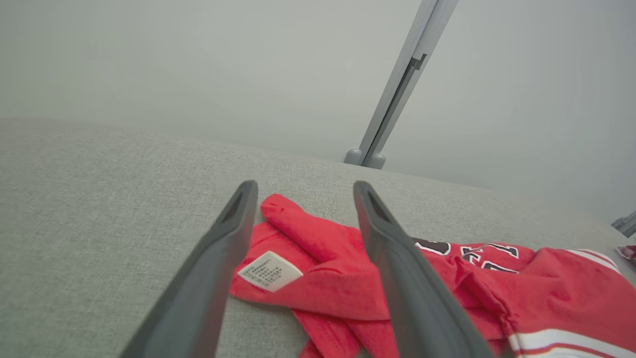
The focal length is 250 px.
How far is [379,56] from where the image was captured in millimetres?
530

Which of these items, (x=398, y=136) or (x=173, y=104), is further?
(x=398, y=136)

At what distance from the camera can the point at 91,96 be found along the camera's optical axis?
0.549 metres

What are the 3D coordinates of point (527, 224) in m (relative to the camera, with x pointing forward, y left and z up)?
(0.366, -0.307, -0.067)

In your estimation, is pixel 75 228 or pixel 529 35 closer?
pixel 75 228

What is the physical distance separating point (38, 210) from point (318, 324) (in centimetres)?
24.3

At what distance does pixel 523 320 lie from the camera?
0.181 metres

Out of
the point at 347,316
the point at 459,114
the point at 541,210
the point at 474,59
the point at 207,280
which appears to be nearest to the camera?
the point at 207,280

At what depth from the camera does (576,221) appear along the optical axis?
427 millimetres

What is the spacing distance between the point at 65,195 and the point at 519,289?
38.8 cm

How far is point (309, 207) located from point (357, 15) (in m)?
0.419

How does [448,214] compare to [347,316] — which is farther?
[448,214]

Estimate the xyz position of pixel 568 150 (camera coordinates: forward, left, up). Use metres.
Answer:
(0.700, -0.718, 0.083)

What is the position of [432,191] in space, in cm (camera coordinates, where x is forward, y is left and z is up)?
(38.0, -17.2, -1.9)

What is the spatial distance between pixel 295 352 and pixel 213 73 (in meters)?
0.550

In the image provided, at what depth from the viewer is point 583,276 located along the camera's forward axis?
0.226 meters

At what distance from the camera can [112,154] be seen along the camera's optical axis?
0.270 meters

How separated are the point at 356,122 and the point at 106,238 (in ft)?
1.777

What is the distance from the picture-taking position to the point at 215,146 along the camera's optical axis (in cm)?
33.8

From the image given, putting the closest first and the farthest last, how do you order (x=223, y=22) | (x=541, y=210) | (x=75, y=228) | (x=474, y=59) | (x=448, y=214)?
(x=75, y=228), (x=448, y=214), (x=541, y=210), (x=223, y=22), (x=474, y=59)

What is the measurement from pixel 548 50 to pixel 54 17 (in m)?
1.042

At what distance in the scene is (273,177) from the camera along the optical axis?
0.997ft

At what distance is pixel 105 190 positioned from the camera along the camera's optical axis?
0.734ft
